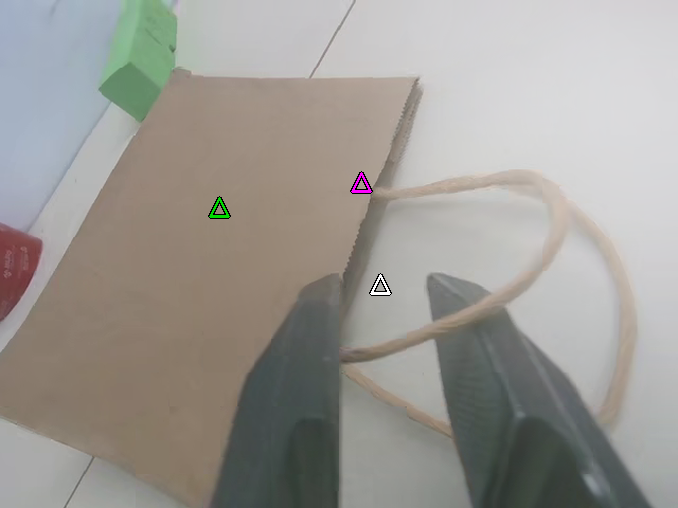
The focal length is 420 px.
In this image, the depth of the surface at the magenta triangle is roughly 15.5 cm.
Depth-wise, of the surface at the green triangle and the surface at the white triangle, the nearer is the surface at the white triangle.
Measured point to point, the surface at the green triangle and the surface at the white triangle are 8.6 cm apart.
